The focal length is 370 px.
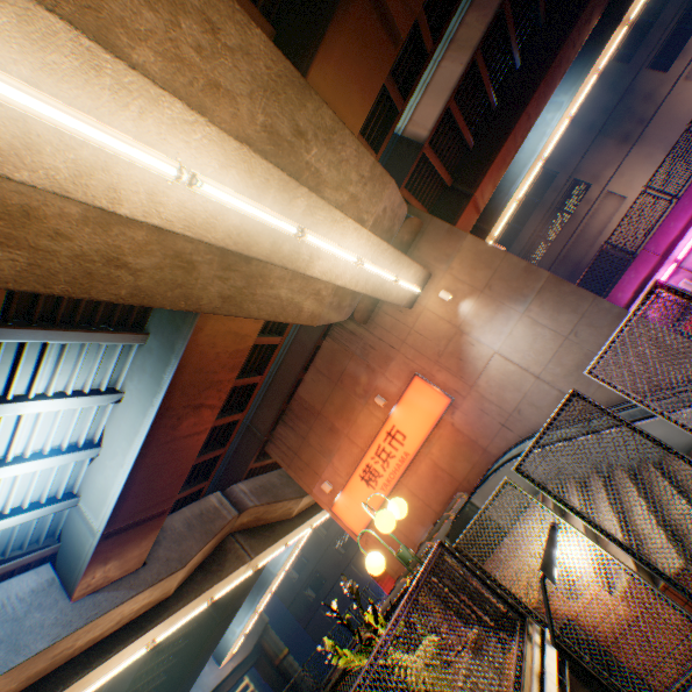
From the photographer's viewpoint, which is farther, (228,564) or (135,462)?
(228,564)

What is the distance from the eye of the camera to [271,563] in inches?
1110

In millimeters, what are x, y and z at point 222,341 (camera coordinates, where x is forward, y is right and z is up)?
(9341, -3044, 115)

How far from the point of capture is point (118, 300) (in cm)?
580

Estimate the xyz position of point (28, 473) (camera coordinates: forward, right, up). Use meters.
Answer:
(9.23, -7.66, -3.09)

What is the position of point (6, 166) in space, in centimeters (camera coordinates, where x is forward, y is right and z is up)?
(357, -317, 168)

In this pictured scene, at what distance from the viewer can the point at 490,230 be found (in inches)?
830

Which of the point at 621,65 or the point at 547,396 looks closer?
the point at 547,396

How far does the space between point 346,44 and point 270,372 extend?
1270 centimetres

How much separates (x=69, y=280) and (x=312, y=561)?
158 ft

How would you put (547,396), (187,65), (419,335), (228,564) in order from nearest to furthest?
(187,65) → (547,396) → (419,335) → (228,564)

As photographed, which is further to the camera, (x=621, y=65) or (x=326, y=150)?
(x=621, y=65)

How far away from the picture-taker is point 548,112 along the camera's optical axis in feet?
64.8

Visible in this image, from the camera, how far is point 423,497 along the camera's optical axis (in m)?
13.6

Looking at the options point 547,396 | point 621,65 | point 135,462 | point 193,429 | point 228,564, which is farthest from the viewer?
point 621,65

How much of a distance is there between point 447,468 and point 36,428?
38.8 ft

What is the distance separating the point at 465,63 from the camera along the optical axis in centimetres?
1322

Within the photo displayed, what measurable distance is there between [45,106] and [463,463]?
13282mm

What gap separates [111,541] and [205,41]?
11814 millimetres

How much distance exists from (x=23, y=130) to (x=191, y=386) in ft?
21.9

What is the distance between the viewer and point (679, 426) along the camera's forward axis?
3.60 meters

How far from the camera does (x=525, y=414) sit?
12.0m

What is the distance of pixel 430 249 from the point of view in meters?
13.6
